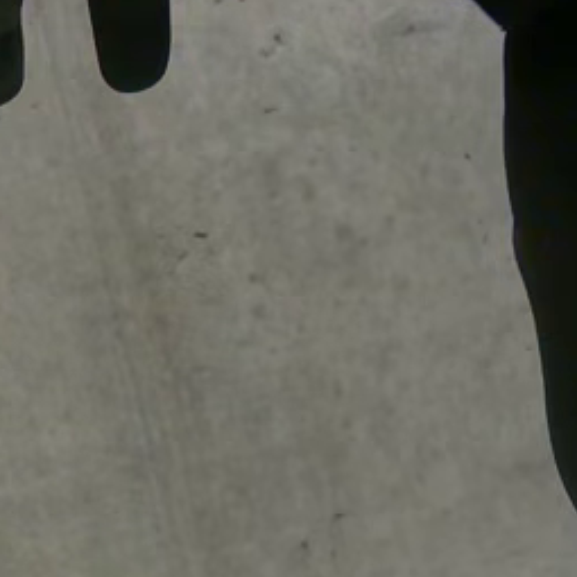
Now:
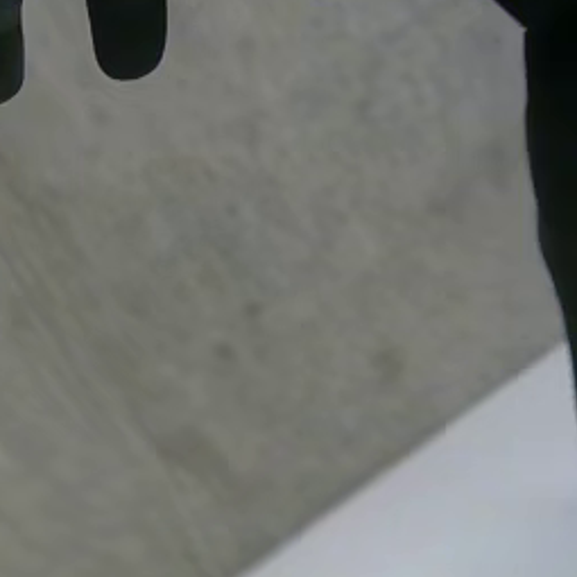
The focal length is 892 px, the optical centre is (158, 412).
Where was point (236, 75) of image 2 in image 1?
[385, 307]
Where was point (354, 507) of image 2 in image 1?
out of view
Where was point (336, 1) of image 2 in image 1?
[489, 265]
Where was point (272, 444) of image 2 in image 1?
out of view
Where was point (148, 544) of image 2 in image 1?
out of view
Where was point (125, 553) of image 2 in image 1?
out of view
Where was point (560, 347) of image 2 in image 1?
out of view
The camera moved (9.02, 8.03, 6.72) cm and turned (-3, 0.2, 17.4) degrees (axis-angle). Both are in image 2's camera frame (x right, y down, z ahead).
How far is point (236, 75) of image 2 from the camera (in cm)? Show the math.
Match in image 1: (385, 307)
Lens distortion: small
Corrected for the turn = (385, 307) rotated by (3, -0.2, -17.4) degrees = (335, 197)
Shift in y = 197 - 75 = 122 px
Pixels from centre = 197 - 412 = -215 px
Depth = (focal length * move down - pixels from centre * move ahead) / shift = (892 * 8.03 - (-215) * 6.72) / 122 = (7162.76 - (-1444.8)) / 122 = 8607.56 / 122 = 70.6 cm
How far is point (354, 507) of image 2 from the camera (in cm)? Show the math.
Match in image 1: out of view, so can't triangulate
Depth ≈ 68.0 cm
